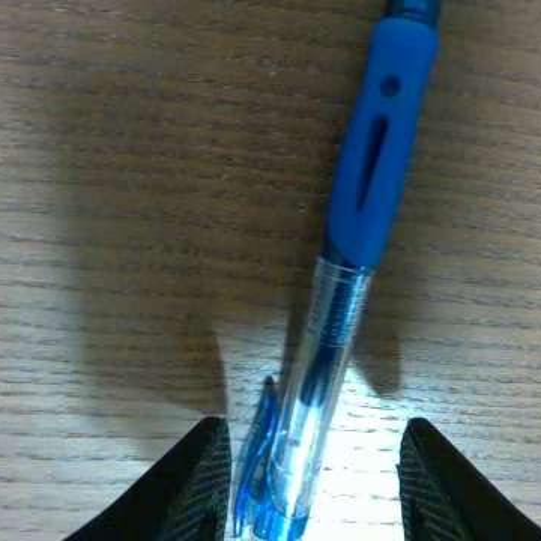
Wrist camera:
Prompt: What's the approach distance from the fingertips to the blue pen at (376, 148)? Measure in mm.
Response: Something like 11 millimetres.

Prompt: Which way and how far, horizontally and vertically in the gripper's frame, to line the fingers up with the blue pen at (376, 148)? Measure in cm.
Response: Shift 1.2 centimetres to the right and 5.5 centimetres up.

